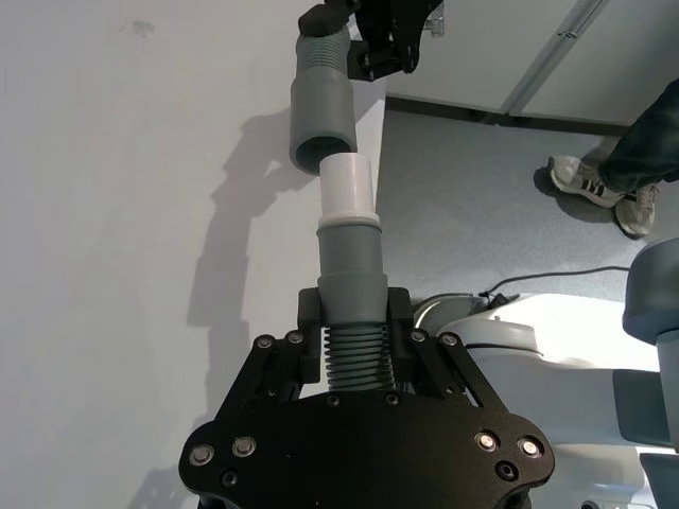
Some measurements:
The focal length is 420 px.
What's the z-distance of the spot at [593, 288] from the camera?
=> about 1187 mm
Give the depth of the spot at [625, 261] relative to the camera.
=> about 1263 mm
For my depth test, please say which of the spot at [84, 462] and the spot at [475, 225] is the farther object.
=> the spot at [475, 225]
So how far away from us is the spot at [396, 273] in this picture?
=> about 1051 mm
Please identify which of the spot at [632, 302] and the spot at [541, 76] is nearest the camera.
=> the spot at [632, 302]
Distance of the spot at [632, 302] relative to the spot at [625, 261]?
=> about 1011 mm
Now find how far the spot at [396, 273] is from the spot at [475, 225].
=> about 302 mm
